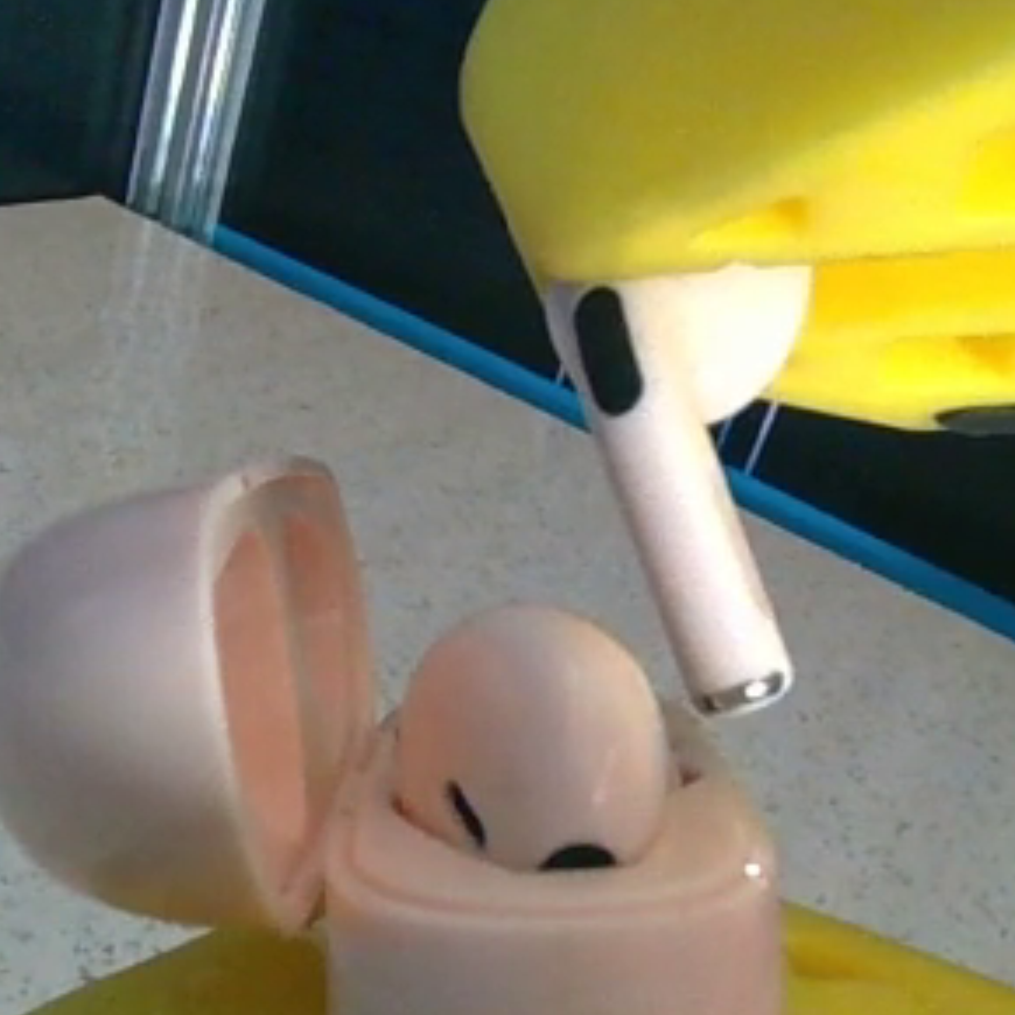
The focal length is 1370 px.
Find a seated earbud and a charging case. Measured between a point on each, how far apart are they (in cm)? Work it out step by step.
Seated earbud: at (533, 729), depth ≈ 5.9 cm
Charging case: at (554, 1006), depth ≈ 5.1 cm
Offset across the image ≈ 0.9 cm
Depth offset = 5.9 - 5.1 = 0.8 cm
Straight-line distance = sqrt(offset across the image^2 + depth offset^2) = sqrt(0.9^2 + 0.8^2) = 1.2 cm
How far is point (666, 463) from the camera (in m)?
0.073
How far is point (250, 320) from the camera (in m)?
0.648
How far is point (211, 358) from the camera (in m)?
0.593
